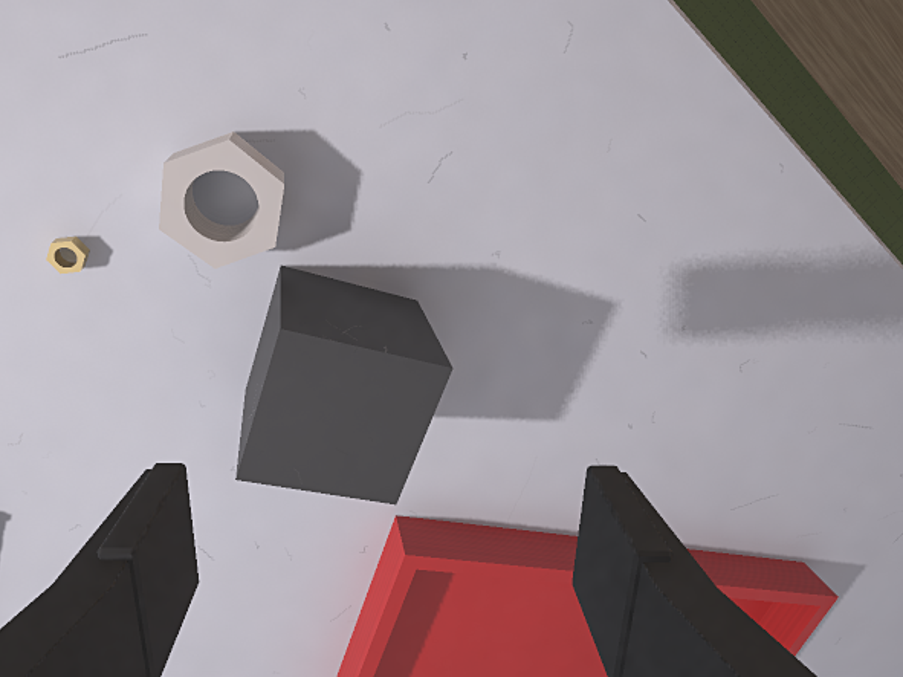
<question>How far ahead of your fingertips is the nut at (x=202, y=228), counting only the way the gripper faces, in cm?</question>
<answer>About 8.6cm.</answer>
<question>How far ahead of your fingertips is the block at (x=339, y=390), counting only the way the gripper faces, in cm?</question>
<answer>About 5.9cm.</answer>
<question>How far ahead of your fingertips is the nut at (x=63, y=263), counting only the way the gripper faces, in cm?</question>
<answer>About 8.9cm.</answer>
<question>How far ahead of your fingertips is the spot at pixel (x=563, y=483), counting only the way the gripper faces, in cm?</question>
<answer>About 13.0cm.</answer>
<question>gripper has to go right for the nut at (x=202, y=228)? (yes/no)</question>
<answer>no</answer>
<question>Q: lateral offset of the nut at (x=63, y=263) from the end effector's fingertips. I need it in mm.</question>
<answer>From here, 97mm to the left.</answer>
